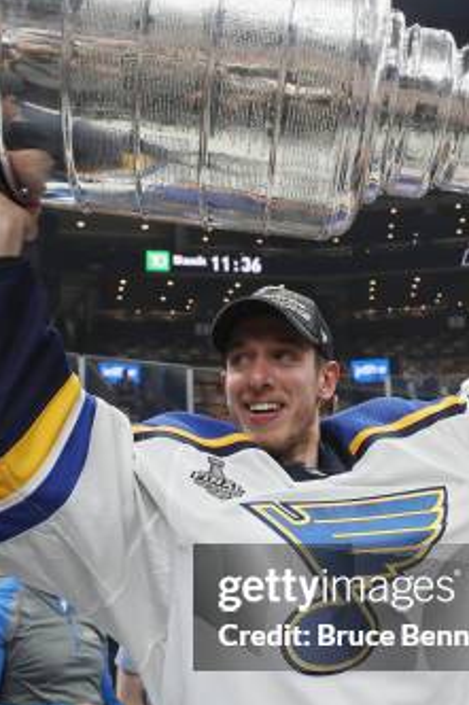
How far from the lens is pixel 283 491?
1080mm

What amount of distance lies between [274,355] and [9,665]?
106cm

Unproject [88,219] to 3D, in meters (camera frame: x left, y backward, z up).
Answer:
(2.26, -15.85, 2.05)

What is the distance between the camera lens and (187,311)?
55.2 feet

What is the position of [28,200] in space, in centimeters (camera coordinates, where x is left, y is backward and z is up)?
(18, -91, 13)

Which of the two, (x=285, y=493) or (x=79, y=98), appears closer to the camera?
(x=79, y=98)

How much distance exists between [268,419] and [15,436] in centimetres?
40

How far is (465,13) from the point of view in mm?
14300

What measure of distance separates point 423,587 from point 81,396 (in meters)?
0.42

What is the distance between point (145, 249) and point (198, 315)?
162cm

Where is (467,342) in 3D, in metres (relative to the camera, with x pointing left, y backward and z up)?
(-3.97, -16.91, 0.16)

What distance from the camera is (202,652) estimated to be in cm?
101

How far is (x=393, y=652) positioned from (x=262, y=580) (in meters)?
0.15

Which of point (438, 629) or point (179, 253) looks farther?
point (179, 253)

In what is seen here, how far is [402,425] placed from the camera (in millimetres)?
1166

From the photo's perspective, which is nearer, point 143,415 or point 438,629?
point 438,629

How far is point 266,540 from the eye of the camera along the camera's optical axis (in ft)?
3.39

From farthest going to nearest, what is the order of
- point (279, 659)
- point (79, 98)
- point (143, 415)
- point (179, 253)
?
point (179, 253)
point (143, 415)
point (279, 659)
point (79, 98)

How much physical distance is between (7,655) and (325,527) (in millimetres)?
1165

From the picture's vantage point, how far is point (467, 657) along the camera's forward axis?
1.06 metres

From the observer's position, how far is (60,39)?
0.82 metres

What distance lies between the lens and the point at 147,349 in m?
16.8

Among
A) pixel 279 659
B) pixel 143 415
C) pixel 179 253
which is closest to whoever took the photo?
pixel 279 659
